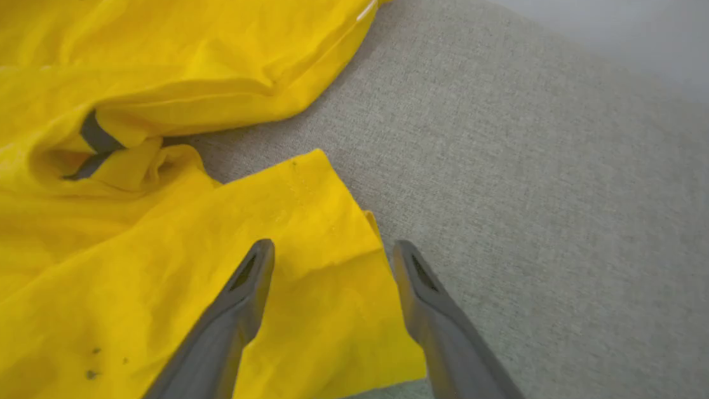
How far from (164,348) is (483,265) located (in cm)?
12.6

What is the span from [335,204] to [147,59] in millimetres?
109

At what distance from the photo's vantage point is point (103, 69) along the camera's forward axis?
0.12 m

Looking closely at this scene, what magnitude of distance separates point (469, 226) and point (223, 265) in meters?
0.10

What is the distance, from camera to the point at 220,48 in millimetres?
138

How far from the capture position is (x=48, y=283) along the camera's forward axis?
0.307 ft

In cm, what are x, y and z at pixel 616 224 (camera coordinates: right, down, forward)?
(12.8, 1.2, 15.7)

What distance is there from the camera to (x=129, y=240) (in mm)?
102

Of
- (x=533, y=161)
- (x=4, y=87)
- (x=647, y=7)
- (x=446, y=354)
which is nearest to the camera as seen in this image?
(x=446, y=354)

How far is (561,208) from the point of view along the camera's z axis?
15.4cm

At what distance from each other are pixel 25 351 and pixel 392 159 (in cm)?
15.2

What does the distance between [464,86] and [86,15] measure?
0.616ft

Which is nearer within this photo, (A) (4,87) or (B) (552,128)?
(A) (4,87)

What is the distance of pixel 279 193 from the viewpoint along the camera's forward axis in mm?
117

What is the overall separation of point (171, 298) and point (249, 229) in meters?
0.04

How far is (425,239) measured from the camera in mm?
135

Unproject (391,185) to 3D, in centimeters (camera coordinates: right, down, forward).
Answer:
(1.6, -0.6, 14.1)

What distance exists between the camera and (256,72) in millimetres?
137

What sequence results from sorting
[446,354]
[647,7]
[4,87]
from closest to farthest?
[446,354], [4,87], [647,7]

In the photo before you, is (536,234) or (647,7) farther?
(647,7)

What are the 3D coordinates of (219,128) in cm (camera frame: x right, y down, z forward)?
(-5.8, -3.1, 13.2)

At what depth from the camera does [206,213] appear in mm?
111

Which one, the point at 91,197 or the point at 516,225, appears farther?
the point at 516,225
